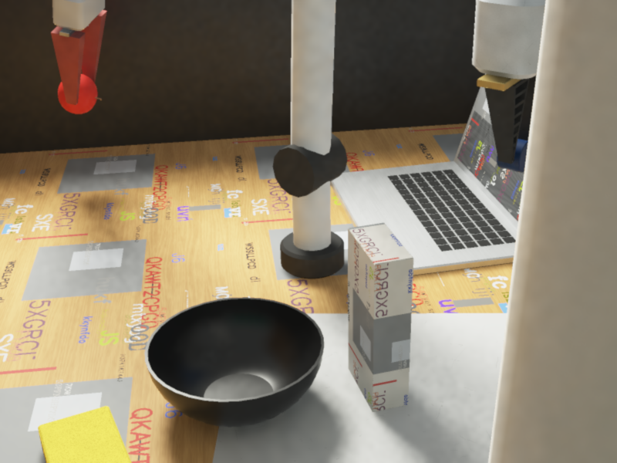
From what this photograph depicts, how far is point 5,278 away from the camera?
3.805 ft

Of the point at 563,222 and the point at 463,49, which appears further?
the point at 463,49

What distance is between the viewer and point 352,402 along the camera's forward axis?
2.986 feet

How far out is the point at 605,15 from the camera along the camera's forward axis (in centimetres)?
29.4

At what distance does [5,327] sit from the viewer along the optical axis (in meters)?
1.054

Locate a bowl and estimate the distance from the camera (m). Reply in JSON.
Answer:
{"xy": [235, 359], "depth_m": 0.965}

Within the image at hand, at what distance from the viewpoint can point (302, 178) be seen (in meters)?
1.076

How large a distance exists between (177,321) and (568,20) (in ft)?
2.298

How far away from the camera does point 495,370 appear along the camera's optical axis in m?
0.953

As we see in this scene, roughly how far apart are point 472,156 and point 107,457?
0.819 meters

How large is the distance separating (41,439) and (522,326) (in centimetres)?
58.5

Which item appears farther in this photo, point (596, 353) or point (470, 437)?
point (470, 437)

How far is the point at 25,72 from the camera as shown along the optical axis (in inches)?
59.17

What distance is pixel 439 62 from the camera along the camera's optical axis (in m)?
1.586

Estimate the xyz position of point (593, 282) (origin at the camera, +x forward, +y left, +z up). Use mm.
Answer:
(352, -117, -21)

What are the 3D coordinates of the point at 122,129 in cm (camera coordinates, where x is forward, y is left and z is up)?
(157.1, 34.2, 18.8)

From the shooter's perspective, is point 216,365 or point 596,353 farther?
point 216,365

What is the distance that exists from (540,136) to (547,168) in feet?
0.043
